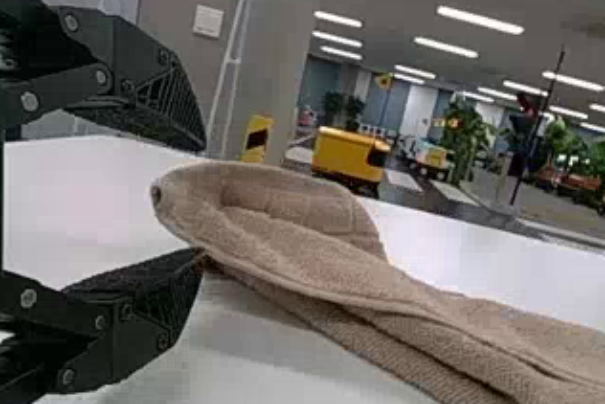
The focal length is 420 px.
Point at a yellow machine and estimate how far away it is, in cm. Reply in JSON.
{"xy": [351, 154], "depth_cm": 404.4}
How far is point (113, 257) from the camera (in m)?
0.276
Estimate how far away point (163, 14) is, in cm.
192.8
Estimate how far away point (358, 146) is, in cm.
402.3
